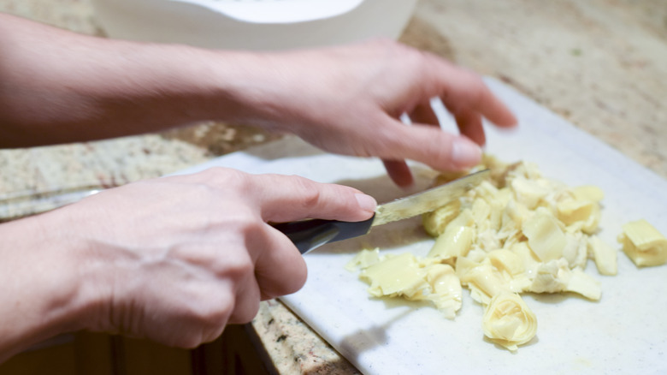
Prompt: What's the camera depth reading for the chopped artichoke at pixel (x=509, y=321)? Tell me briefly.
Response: Looks like 17.6 inches.

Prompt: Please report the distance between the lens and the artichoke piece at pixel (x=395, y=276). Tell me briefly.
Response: It's about 18.5 inches away.

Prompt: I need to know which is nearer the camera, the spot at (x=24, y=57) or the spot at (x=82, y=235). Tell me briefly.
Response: The spot at (x=82, y=235) is closer.

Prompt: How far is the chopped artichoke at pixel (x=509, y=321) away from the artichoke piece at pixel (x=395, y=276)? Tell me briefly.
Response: 2.6 inches or so.

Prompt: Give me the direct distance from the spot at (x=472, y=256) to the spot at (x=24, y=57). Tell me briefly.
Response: Looks like 10.9 inches.

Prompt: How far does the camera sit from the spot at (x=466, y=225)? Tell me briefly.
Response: The depth is 20.0 inches.

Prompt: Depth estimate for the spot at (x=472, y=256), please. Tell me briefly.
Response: I'd estimate 19.5 inches.

